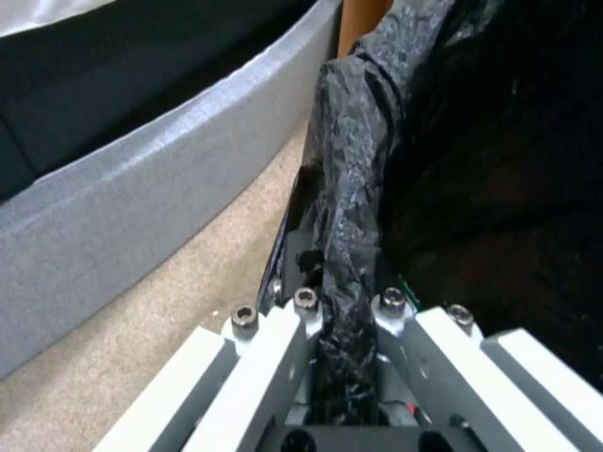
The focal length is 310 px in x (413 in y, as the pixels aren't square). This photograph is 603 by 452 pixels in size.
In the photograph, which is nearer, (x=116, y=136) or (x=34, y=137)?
(x=34, y=137)

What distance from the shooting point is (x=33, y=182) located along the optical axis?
37.3 centimetres

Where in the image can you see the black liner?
(352, 189)

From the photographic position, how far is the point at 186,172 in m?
0.50

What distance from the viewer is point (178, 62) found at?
1.520 ft

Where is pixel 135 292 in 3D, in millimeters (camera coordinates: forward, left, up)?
(510, 279, -86)

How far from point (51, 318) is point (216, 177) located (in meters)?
0.29

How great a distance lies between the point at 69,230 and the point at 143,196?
99 mm

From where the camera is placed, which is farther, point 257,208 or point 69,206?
point 257,208

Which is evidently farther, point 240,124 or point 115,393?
point 240,124

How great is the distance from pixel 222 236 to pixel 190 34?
0.27 m

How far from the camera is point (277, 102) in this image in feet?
2.09

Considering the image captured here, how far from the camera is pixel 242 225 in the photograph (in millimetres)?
605

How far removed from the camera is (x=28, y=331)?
41.4 centimetres

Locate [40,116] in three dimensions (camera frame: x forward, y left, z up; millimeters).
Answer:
(351, 304, 95)

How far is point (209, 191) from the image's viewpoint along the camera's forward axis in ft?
1.84

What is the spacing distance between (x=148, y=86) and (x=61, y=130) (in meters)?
0.12

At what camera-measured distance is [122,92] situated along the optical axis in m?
0.41
